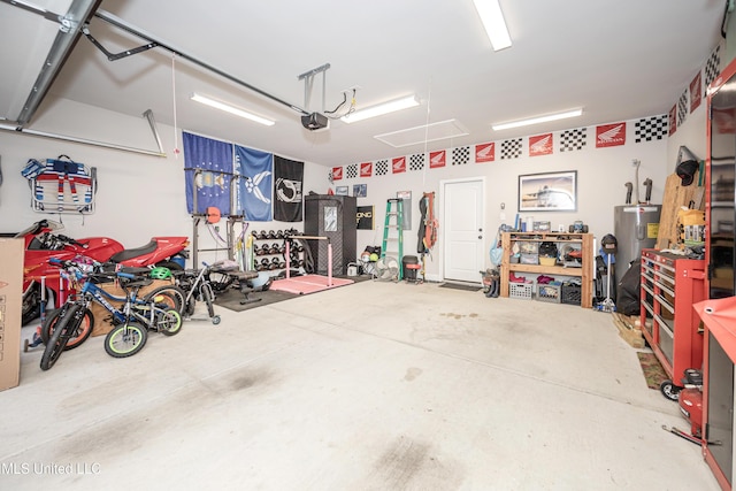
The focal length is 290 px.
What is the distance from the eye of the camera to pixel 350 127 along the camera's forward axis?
16.6 feet

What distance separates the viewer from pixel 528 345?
303 cm

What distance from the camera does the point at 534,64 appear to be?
3.14 m

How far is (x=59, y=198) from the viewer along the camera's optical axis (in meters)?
4.04

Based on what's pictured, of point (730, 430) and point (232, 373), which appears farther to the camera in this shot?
point (232, 373)

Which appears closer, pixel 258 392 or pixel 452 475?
pixel 452 475

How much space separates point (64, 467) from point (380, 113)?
454cm

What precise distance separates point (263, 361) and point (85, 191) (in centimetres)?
399

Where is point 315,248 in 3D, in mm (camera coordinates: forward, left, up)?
(7438, 1335, -88)

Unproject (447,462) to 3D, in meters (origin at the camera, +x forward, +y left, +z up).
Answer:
(1.51, -0.41, -1.12)

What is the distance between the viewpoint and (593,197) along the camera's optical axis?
5047 mm

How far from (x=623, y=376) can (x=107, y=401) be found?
3.93 meters

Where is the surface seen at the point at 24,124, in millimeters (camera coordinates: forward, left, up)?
(3617, 4260, 1498)

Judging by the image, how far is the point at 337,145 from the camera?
6211mm

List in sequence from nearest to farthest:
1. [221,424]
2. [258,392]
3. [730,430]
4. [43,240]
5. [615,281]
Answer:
[730,430]
[221,424]
[258,392]
[43,240]
[615,281]

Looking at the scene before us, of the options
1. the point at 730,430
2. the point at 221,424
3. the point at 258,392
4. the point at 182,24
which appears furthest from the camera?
the point at 182,24

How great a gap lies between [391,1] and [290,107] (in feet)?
7.08

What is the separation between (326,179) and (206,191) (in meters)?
3.46

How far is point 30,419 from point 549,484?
9.95 ft

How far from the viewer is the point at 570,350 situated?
292 centimetres

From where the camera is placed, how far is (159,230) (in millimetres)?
5082

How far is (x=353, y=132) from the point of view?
17.6 feet

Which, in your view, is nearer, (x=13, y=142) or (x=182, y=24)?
(x=182, y=24)
